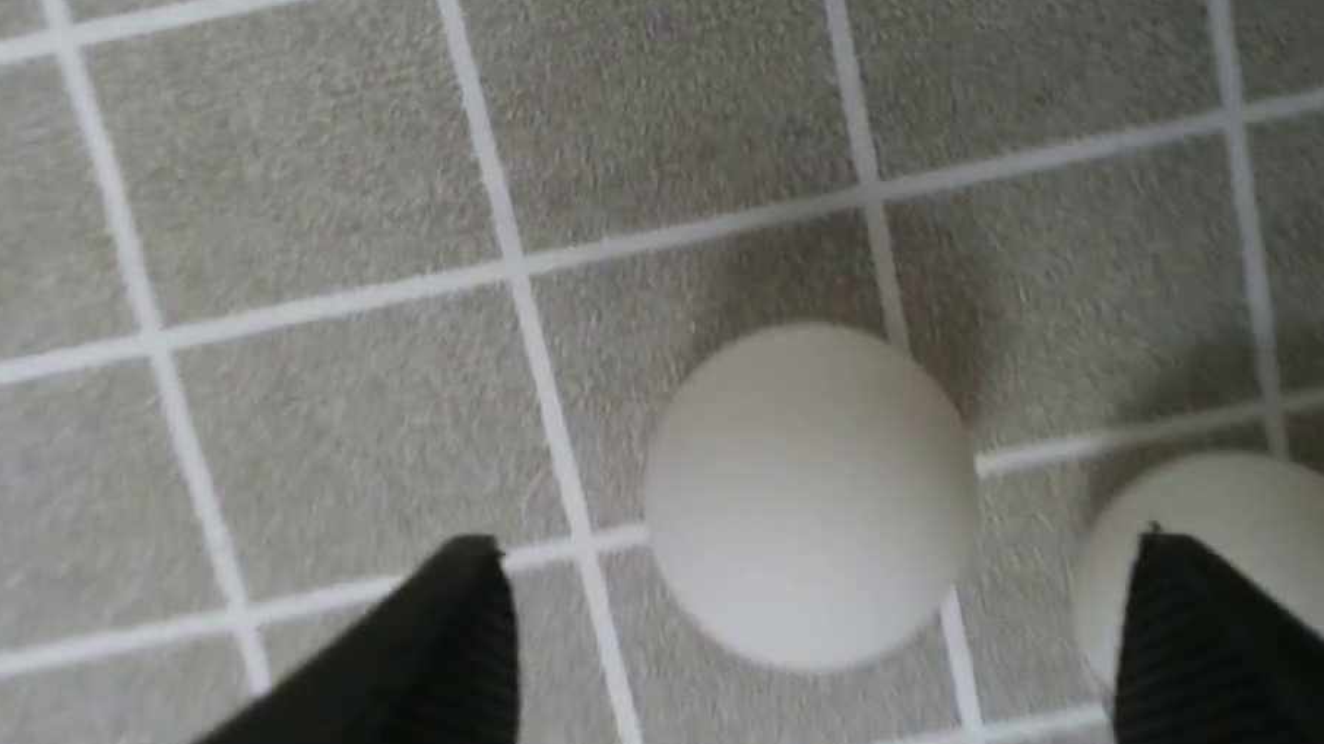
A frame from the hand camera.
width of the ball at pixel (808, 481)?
Just about 3.9 centimetres.
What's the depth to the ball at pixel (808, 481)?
It's roughly 14.9 centimetres from the lens.
